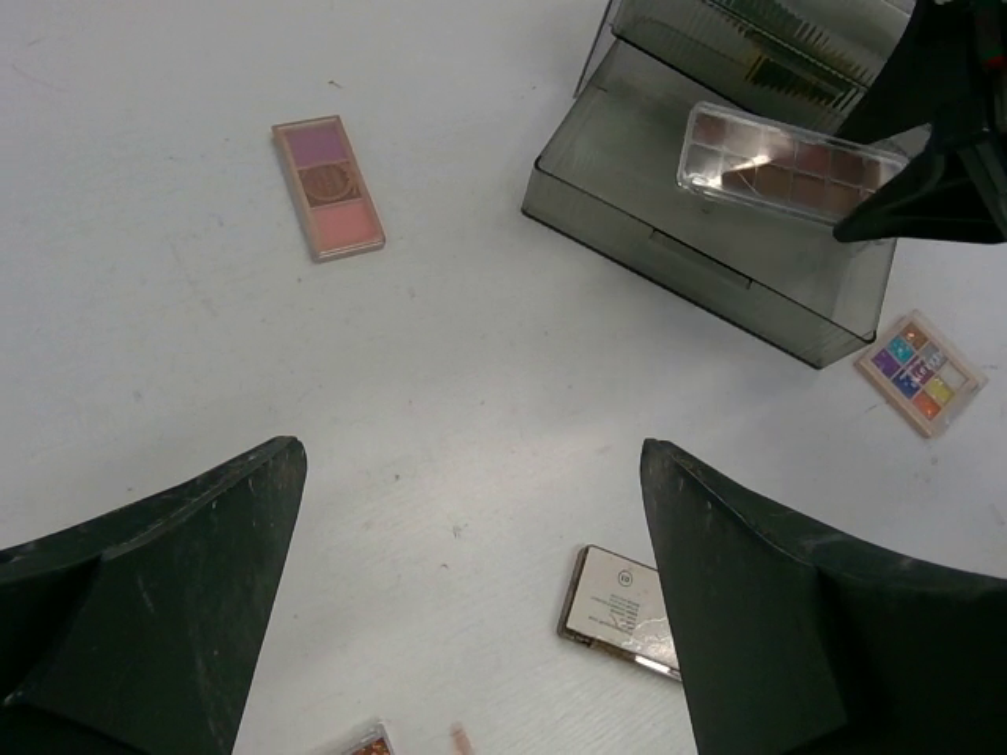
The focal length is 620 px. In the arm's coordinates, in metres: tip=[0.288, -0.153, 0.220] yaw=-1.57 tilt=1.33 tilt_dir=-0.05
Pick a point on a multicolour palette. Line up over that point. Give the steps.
Multicolour palette: pixel (914, 365)
Spot straight below the gripper: (410, 571)
Gap right in the picture ≈ 0.348 m
Gap up in the picture ≈ 0.149 m
Picture right, in the arm's axes = (cos(yaw), sin(yaw)) = (cos(-1.57), sin(-1.57)) = (0.001, -1.000)
Picture up, in the arm's axes = (-sin(yaw), cos(yaw)) = (1.000, 0.001)
Move = gap right × picture right + gap up × picture up = 0.348 × (0.001, -1.000) + 0.149 × (1.000, 0.001) = (0.149, -0.348) m
Target = tip + move = (0.288, -0.153) + (0.149, -0.348) = (0.437, -0.501) m
Length of the move = √(0.149² + (-0.348)²) = 0.379 m
Lined up to begin with (within 0.02 m)? 0.379 ≥ 0.02, so no
